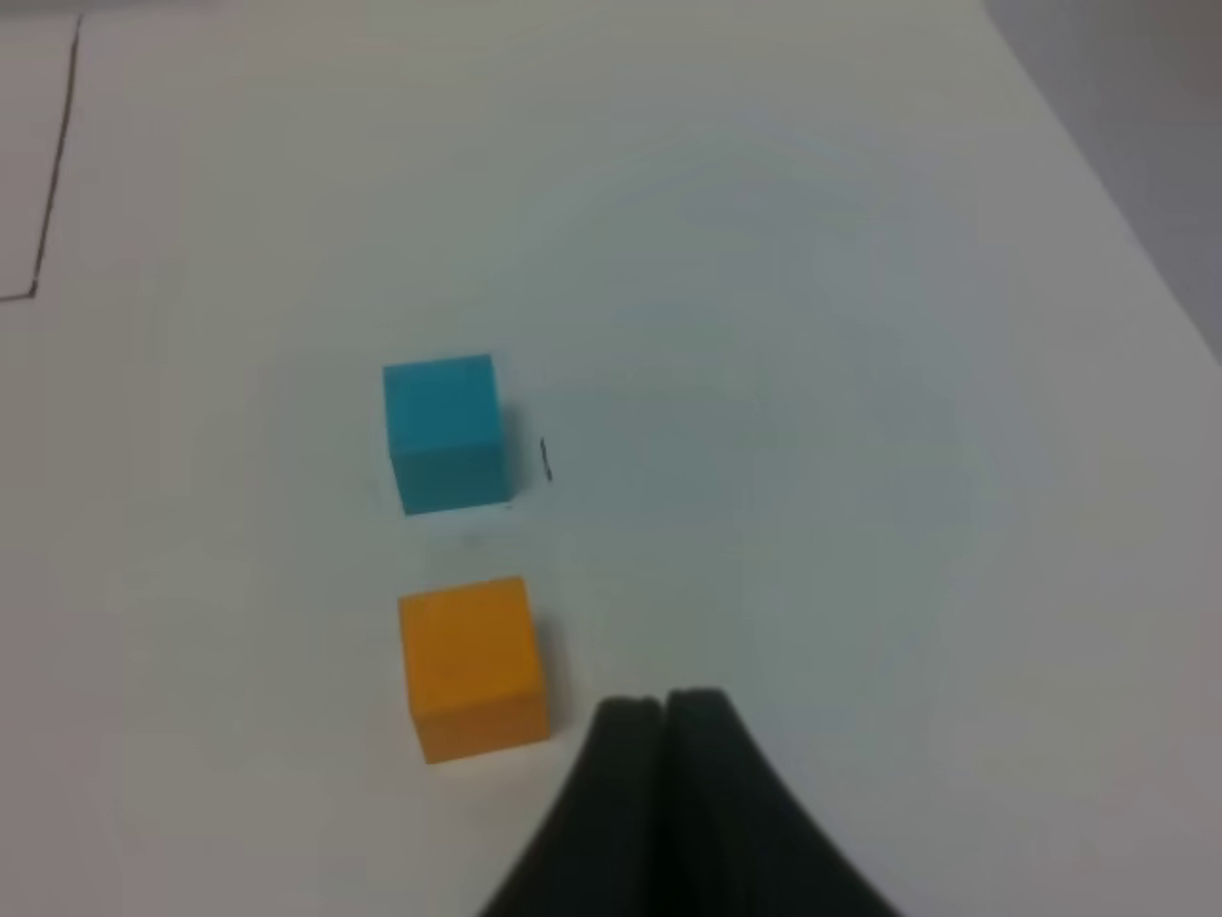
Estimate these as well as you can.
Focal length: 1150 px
Relative to the photo, should the blue cube located at (443, 411) be pushed down or up so it arrives at the orange cube located at (478, 696)? down
Can you confirm whether the orange cube located at (478, 696) is narrower than 60 mm? Write 1 for yes and 0 for no. 1
Does the blue cube located at (443, 411) span less than 20 mm in width? Write 1 for yes and 0 for no. 0
